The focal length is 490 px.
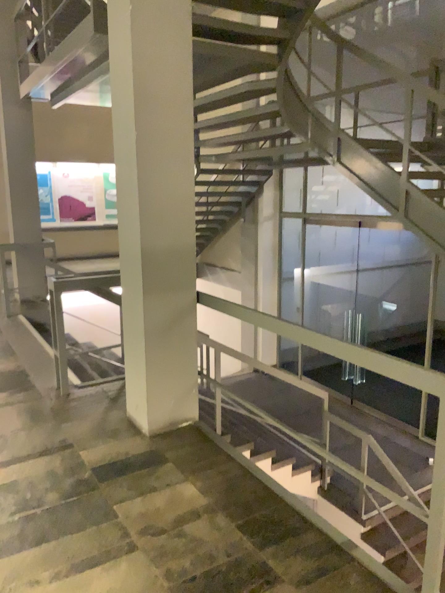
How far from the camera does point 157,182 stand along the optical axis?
2920mm

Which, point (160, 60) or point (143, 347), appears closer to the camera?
point (160, 60)

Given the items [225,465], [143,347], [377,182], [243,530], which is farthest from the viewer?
[377,182]

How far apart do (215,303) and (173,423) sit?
867mm

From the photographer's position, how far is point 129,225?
3.04 metres

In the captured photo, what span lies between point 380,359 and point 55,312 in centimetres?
266

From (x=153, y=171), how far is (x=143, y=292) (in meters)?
0.73

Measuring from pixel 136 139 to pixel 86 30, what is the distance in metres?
1.51

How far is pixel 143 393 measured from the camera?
3.12m

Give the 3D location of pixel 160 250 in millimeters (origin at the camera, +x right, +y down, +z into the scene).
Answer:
(-373, -241, 2986)

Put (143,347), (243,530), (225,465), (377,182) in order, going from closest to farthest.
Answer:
1. (243,530)
2. (225,465)
3. (143,347)
4. (377,182)

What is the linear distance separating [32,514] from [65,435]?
30.6 inches

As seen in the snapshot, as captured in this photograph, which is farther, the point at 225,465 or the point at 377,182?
the point at 377,182

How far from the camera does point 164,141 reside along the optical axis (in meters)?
2.88

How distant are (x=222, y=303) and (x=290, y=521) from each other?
1.25m

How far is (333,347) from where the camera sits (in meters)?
2.15

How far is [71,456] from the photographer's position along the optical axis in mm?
2867

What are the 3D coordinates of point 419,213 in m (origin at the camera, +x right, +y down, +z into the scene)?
(1.71, -0.66, 4.26)

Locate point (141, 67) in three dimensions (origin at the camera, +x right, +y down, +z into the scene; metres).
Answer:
(-0.45, -1.25, 2.77)

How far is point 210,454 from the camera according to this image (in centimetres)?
289

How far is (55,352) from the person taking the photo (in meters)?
3.90

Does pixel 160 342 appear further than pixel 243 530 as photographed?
Yes

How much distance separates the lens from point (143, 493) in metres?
2.51
